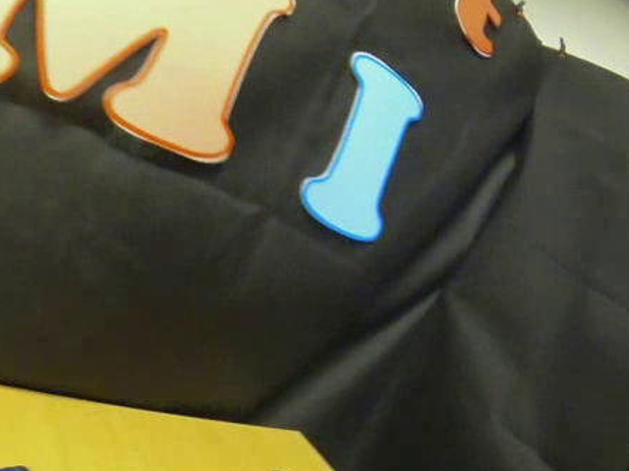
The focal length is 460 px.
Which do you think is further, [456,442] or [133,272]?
[456,442]

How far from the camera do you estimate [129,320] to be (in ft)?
1.405

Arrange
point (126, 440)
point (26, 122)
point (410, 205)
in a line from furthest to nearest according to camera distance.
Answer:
point (410, 205), point (126, 440), point (26, 122)

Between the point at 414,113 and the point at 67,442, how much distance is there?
626mm

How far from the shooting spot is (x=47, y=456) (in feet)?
0.999

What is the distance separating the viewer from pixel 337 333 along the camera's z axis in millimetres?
635

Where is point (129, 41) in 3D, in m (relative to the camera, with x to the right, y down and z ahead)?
(-0.136, -0.204, 0.349)

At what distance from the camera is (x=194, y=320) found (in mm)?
479

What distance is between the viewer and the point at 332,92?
51.4cm

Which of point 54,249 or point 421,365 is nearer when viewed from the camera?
point 54,249

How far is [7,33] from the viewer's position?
282mm

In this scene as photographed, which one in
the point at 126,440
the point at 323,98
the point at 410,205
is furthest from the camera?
the point at 410,205

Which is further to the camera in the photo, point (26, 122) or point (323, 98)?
point (323, 98)

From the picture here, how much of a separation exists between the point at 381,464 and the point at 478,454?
185mm

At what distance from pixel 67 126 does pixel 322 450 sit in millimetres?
683

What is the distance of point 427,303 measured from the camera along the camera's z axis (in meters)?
0.758

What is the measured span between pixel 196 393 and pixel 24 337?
0.790 feet

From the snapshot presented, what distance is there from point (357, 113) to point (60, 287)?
0.408 metres

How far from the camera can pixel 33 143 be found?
1.060ft

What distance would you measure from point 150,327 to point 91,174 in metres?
0.197

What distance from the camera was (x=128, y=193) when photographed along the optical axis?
1.277 feet

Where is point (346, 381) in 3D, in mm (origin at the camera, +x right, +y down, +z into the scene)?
(60, 252, 690)

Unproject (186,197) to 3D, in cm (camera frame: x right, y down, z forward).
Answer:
(-12.1, -4.4, 42.9)
